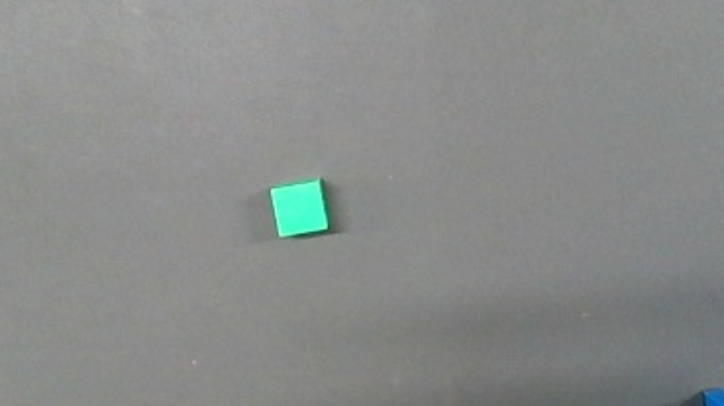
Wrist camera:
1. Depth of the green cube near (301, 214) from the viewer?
Its depth is about 21.4 in.
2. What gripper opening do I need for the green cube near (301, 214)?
Somewhere near 1.4 in.
